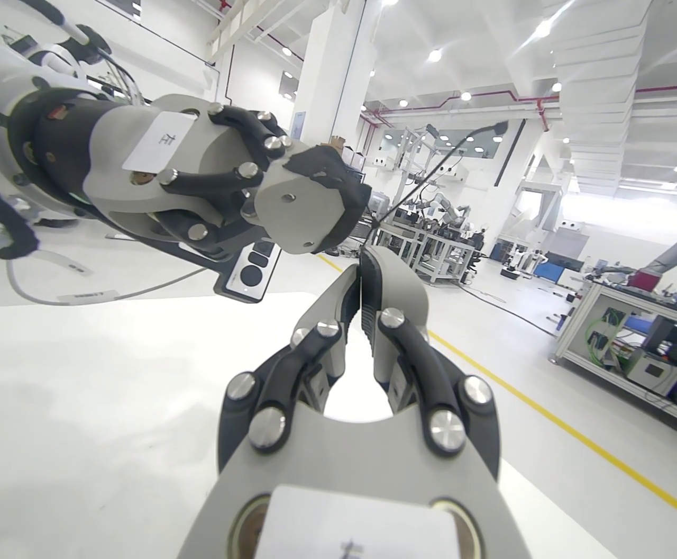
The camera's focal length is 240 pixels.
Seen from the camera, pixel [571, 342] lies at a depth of 247 cm.
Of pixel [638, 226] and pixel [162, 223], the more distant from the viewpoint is pixel [638, 226].
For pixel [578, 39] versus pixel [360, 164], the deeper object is pixel [360, 164].
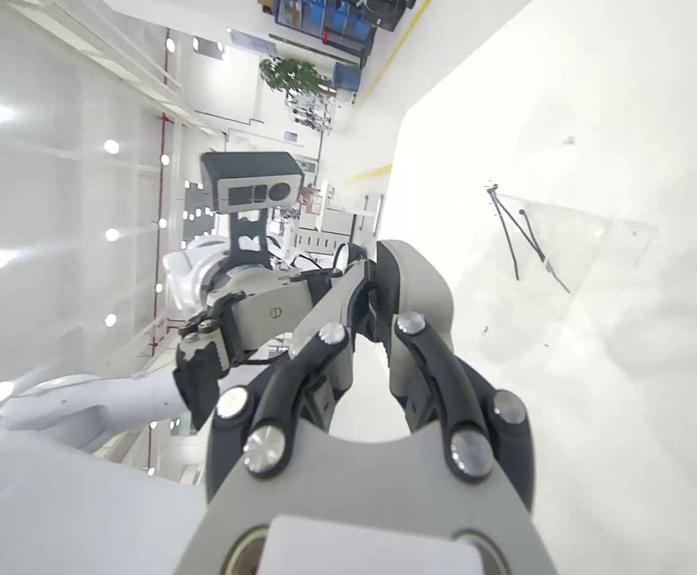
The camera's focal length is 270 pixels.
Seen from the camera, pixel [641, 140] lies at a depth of 17 cm.
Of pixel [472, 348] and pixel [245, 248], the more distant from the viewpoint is pixel [472, 348].
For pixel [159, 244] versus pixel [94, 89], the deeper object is pixel [159, 244].
